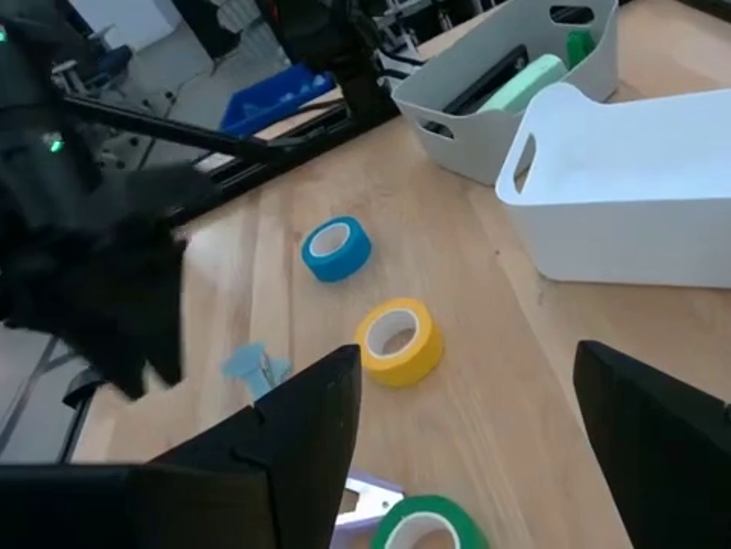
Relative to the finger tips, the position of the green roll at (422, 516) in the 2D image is lower.
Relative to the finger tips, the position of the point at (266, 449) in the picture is lower.
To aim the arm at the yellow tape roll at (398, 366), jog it 0.026 m left and 0.117 m down.
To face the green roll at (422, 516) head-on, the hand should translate 0.010 m left and 0.152 m down.
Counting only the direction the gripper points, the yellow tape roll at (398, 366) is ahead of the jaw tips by 0.195 m.
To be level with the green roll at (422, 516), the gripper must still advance 0.102 m.
